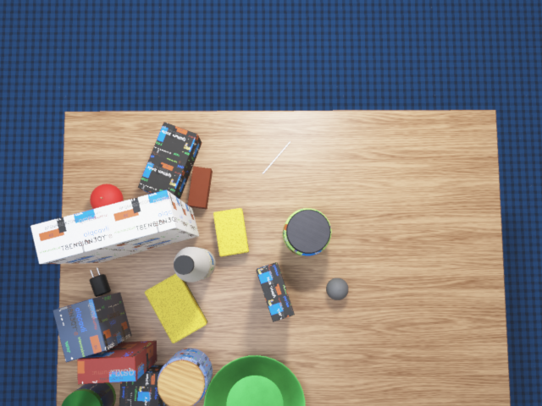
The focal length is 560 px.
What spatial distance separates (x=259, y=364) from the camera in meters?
1.064

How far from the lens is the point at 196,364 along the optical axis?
3.191 feet

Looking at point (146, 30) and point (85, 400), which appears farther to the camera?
point (146, 30)

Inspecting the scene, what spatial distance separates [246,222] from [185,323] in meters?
0.223

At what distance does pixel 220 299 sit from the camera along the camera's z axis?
109.1 cm

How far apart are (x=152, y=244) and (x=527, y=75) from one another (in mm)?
1457

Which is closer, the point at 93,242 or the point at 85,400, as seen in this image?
the point at 93,242

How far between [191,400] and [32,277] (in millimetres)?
1039

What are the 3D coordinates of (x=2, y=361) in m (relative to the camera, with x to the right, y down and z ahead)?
(-0.833, 0.492, 1.753)

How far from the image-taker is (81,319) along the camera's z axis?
2.982 ft

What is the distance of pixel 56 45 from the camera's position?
1.857m

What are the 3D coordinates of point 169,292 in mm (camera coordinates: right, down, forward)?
(-190, 167, 1058)

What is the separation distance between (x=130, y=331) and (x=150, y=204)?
0.376 m

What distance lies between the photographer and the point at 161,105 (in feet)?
6.041

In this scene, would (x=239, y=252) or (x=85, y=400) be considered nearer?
(x=85, y=400)

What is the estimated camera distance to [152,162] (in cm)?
103.6

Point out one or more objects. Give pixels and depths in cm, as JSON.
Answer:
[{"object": "sponge", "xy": [230, 232], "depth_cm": 106.9}, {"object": "box", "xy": [115, 230], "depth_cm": 80.7}, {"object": "charger", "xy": [99, 284], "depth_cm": 106.3}, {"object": "jar", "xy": [306, 232], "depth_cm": 100.5}]

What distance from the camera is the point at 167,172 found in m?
1.035
